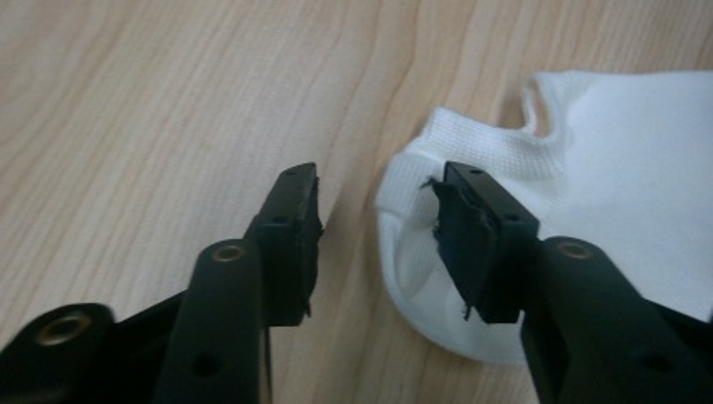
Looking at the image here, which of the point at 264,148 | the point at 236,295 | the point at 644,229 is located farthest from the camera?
the point at 264,148

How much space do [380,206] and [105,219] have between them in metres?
0.09

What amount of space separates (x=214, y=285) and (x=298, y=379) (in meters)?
0.06

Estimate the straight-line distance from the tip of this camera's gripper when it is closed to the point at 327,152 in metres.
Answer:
0.02

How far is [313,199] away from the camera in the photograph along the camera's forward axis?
0.09m

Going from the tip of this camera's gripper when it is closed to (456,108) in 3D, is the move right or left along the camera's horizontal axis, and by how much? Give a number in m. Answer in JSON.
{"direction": "right", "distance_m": 0.029}

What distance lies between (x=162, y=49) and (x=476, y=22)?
0.372 ft

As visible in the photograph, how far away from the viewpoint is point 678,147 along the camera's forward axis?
0.337ft

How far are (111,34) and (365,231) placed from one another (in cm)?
11.9

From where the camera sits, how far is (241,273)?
67mm

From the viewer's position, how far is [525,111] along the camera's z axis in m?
0.11

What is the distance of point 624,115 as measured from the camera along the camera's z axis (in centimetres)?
10.6

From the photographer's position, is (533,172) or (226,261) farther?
(533,172)

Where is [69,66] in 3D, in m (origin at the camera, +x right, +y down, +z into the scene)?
(-0.105, -0.050, 0.132)

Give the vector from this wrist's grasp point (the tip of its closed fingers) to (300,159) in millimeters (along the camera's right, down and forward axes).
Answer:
(-23, -10, 13)

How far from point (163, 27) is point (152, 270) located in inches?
3.47

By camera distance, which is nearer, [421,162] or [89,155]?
[421,162]

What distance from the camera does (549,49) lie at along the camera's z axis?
0.12m

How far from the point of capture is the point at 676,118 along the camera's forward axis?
105 millimetres

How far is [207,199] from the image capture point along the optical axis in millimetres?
119

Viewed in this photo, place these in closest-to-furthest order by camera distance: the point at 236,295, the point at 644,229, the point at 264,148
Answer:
1. the point at 236,295
2. the point at 644,229
3. the point at 264,148

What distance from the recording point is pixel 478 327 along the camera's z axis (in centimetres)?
9.3

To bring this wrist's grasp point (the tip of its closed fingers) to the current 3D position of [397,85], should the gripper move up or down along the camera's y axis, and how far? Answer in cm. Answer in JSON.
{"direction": "up", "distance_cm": 3.5}

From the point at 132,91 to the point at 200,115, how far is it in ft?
0.09

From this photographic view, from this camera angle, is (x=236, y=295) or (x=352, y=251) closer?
(x=236, y=295)

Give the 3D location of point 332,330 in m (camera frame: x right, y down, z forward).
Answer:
(-0.007, 0.038, 0.108)

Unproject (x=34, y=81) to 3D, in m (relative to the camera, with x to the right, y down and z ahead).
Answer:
(-0.117, -0.044, 0.131)
